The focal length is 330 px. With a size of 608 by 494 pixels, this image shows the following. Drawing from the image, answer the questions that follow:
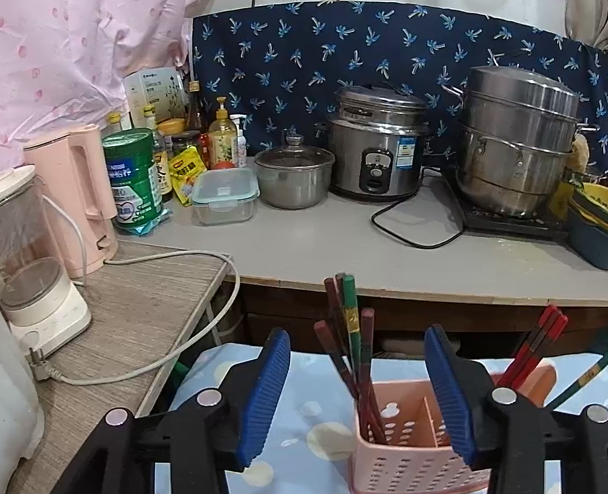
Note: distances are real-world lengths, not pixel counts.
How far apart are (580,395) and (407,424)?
11.92 inches

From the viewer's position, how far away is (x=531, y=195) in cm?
59.5

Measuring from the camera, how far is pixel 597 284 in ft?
1.599

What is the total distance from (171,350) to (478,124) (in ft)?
2.299

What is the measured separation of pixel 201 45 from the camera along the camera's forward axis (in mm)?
916

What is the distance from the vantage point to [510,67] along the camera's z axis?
1.713 feet

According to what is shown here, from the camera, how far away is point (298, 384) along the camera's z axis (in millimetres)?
407

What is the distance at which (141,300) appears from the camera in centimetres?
45.3

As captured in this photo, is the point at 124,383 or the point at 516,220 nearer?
the point at 124,383

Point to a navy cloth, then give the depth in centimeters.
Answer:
(397,53), 81.6 centimeters

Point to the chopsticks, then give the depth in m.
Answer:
(352, 344), 0.212 m

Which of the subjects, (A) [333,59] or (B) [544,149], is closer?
(B) [544,149]

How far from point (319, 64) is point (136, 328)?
2.820 feet

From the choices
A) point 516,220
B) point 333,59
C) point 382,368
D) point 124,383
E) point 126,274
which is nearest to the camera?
point 124,383

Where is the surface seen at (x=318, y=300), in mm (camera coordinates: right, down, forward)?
(30, 116, 713)

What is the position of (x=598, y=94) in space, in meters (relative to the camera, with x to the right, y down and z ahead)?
(0.886, -0.487, 0.638)

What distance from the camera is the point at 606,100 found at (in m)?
0.634

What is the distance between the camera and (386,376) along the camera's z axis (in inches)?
16.17

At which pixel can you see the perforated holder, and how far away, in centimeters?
(410, 457), 20.0 centimeters

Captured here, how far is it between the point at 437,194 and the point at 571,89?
605 millimetres
